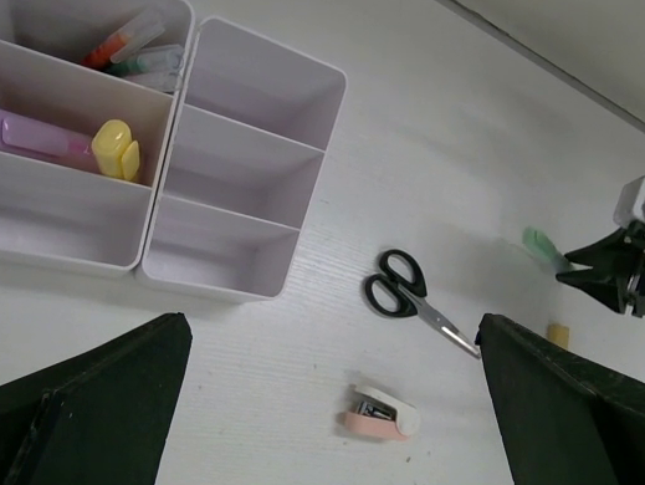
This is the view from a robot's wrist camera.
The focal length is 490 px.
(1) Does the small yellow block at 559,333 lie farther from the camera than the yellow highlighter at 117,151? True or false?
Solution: true
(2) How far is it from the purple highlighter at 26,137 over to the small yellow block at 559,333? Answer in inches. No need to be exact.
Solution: approx 21 inches
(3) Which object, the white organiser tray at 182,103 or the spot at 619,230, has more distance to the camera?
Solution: The spot at 619,230 is deeper.
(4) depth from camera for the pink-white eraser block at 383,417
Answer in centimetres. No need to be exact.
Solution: Somewhere near 42 centimetres.
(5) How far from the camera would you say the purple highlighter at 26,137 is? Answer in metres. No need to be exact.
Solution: I'd say 0.28 metres.
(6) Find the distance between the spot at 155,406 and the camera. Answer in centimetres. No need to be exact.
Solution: Depth: 13 centimetres.
